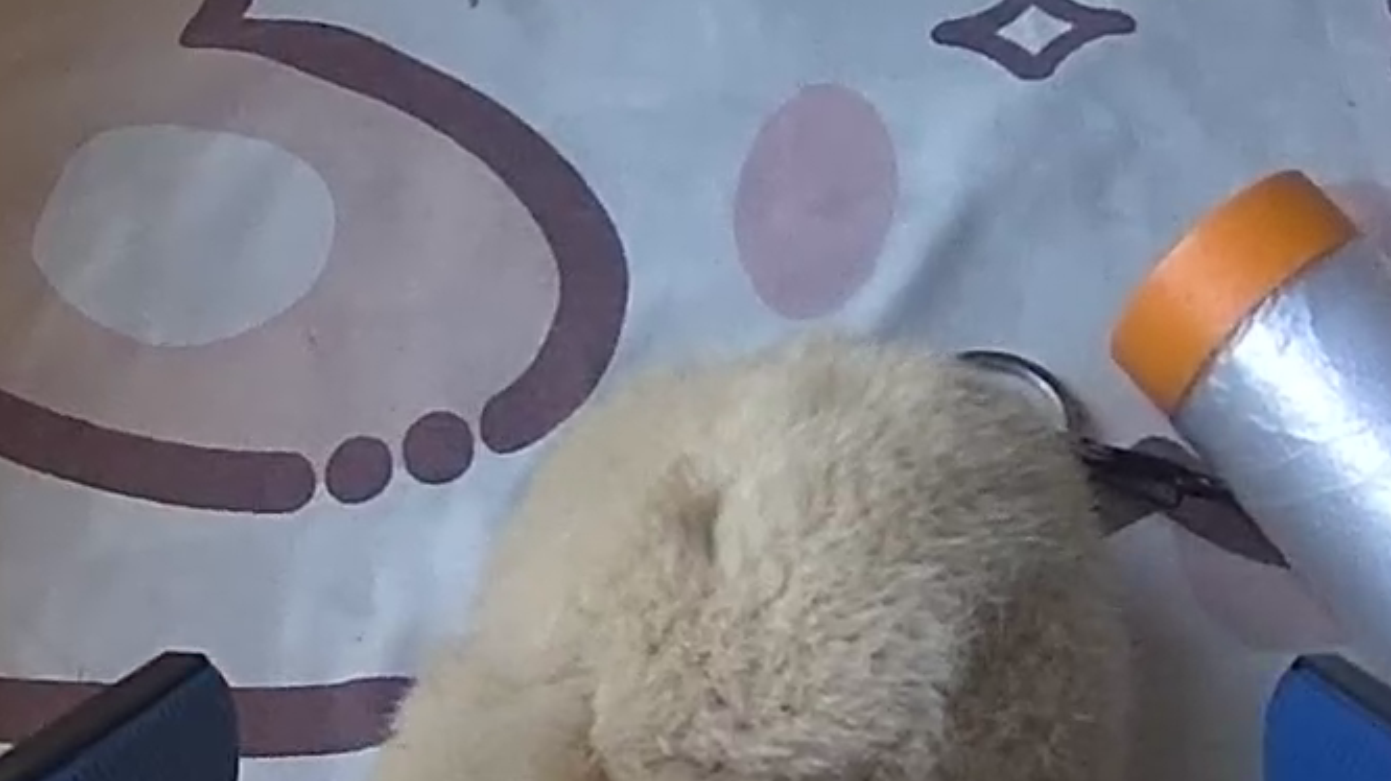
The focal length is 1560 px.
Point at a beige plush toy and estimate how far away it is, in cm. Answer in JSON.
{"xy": [759, 775], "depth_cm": 15.7}
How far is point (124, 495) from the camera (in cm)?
25.9
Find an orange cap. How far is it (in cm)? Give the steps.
Location: (1258, 239)
Endpoints: (1125, 371), (1320, 188)
Size in the image = sqrt((1320 - 1125)^2 + (371 - 188)^2) = 267 px
Physical size ≈ 4.2 cm
Depth = focal length * physical size / size in the image = 1560 * 4.2 / 267 = 24.5 cm
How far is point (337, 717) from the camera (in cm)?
23.7
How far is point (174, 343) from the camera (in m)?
0.274
